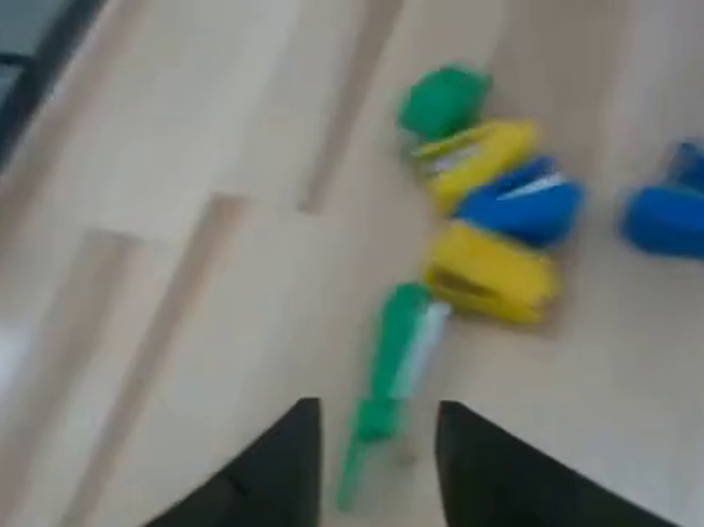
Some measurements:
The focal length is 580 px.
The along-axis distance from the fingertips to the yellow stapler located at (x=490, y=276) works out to 7 centimeters.
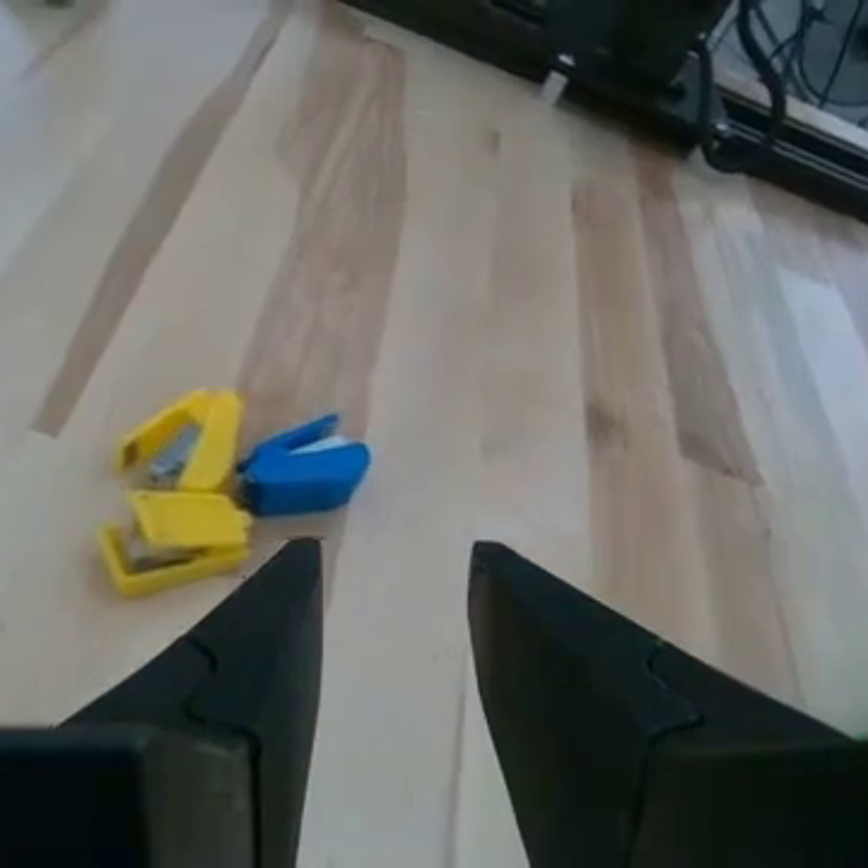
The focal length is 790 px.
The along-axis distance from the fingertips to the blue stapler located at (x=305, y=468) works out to 12 centimeters.
